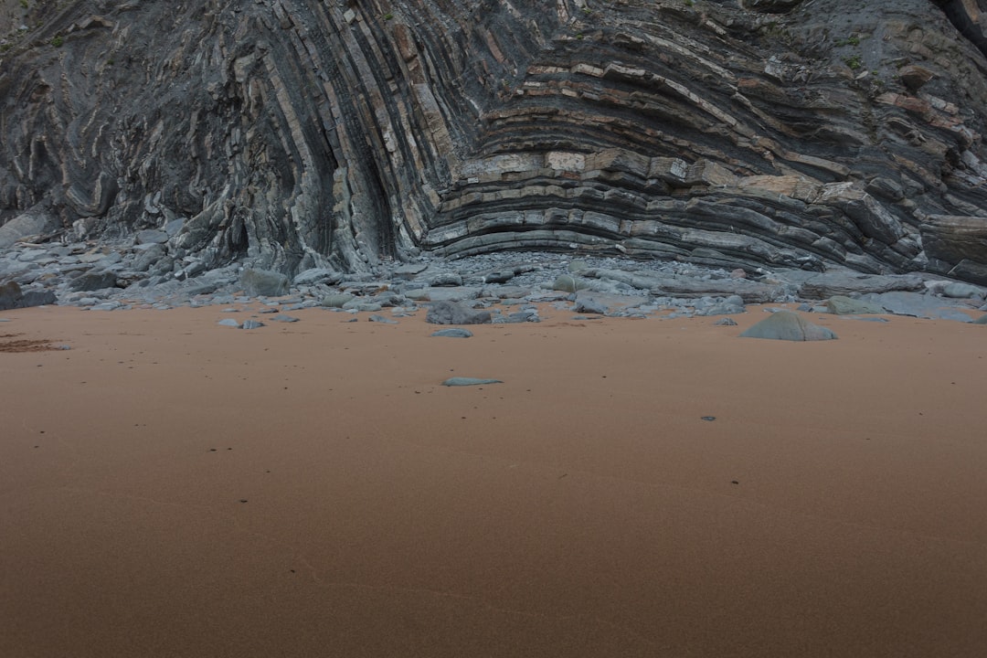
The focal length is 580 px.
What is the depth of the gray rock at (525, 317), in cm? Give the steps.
Edges: (505, 319), (540, 318)
True span ≈ 35.6 cm
Apparent span = √((540 − 505)² + (319 − 318)²) = 35 px
Depth = focal length × true span / apparent span = 580 × 35.6 / 35 = 589.9 cm
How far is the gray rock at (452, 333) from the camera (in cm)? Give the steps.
Edges: (431, 334), (473, 335)
True span ≈ 33.3 cm
Apparent span = √((473 − 431)² + (335 − 334)²) = 42 px
Depth = focal length × true span / apparent span = 580 × 33.3 / 42 = 459.9 cm
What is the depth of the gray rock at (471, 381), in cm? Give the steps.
Edges: (442, 383), (502, 381)
True span ≈ 31.0 cm
Apparent span = √((502 − 442)² + (383 − 381)²) = 60 px
Depth = focal length × true span / apparent span = 580 × 31.0 / 60 = 299.7 cm
